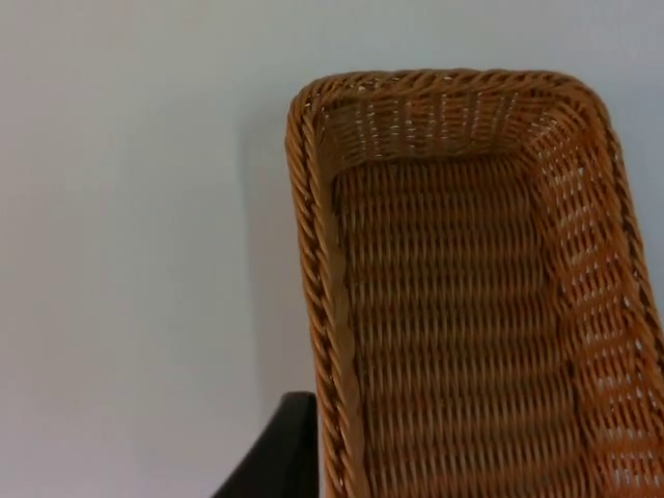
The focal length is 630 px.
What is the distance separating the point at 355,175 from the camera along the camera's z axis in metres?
0.40

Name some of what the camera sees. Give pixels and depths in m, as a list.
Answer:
- basket [458,292]: 0.379 m

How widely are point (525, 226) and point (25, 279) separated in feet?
0.98

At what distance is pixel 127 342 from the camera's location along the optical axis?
0.35 m

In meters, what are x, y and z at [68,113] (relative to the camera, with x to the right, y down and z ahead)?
(-0.164, -0.091, 0.395)

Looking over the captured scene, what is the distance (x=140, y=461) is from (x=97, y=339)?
7.0 cm

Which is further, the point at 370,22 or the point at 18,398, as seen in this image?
the point at 370,22

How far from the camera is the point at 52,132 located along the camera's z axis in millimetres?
390

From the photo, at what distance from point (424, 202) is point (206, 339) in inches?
6.15

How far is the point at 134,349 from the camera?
1.161ft

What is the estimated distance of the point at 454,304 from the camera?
37.6cm

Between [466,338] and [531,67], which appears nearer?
[466,338]

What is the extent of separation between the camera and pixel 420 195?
0.40m

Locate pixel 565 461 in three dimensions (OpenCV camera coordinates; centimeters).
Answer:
(12.7, 11.1, 35.5)

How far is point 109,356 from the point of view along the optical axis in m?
0.35

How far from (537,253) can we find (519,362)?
0.07 meters

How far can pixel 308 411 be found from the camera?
138 millimetres
